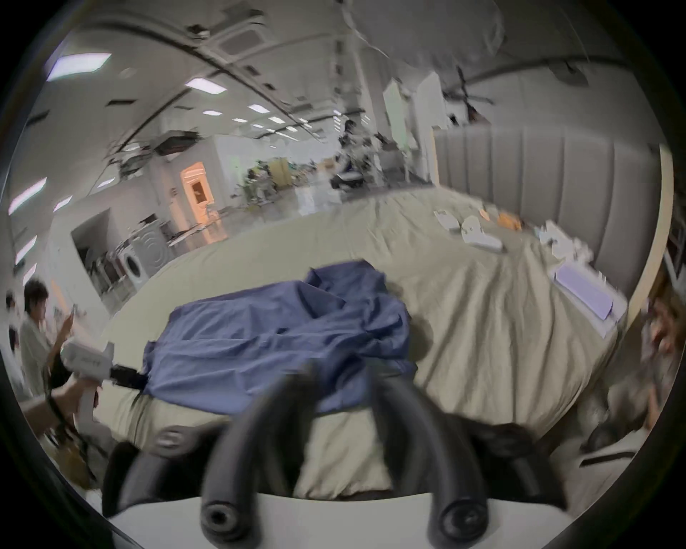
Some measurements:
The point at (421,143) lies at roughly 294 cm from the camera.
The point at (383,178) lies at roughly 439 cm from the camera.
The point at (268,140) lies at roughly 601 cm from the camera.
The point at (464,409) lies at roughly 18 cm from the camera.
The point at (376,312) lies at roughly 30 cm from the camera.
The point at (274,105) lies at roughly 531 cm from the camera.
